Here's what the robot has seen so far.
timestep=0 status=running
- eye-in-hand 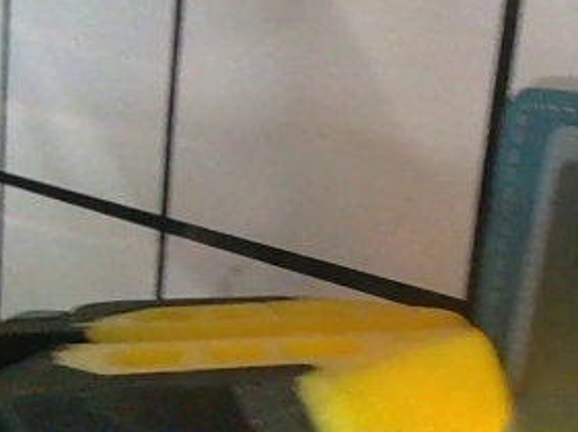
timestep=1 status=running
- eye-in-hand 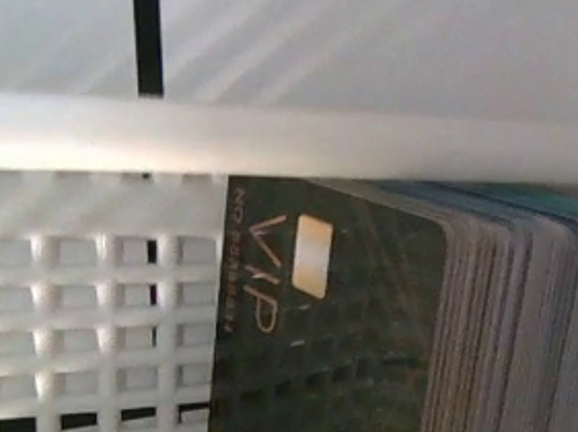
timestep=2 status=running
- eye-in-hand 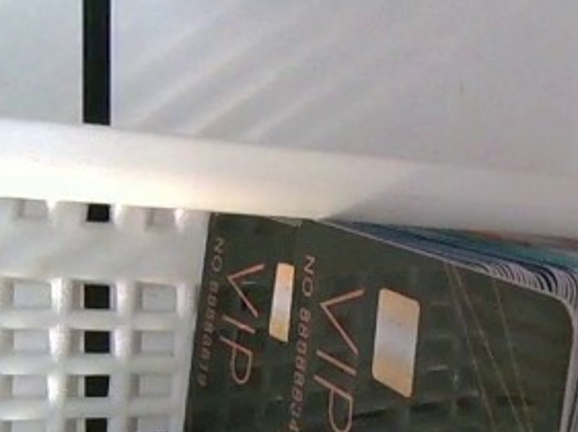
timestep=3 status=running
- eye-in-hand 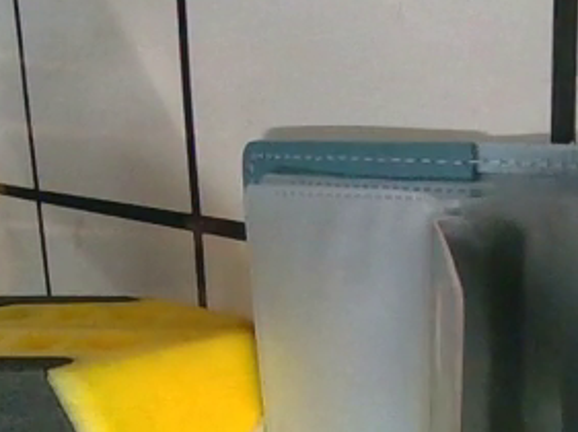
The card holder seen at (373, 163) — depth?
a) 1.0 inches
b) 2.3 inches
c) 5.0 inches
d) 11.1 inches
c)
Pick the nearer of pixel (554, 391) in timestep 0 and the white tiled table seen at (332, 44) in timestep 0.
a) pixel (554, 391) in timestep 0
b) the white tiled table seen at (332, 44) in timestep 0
a)
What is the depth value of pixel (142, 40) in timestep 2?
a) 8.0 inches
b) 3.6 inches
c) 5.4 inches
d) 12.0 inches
c)
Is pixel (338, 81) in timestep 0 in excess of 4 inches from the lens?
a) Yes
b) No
a)
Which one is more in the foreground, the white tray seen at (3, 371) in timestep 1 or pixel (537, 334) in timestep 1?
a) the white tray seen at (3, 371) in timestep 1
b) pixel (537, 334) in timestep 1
b)
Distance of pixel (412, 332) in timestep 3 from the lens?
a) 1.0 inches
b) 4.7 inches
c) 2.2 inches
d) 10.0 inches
b)
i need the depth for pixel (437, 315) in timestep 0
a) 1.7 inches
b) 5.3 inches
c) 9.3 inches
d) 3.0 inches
b)
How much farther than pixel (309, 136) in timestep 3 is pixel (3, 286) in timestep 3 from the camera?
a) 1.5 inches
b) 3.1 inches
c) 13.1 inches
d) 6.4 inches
d)
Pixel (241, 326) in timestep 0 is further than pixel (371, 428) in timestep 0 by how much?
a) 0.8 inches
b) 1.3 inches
b)
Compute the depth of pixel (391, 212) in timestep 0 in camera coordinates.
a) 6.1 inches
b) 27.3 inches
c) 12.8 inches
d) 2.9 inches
a)
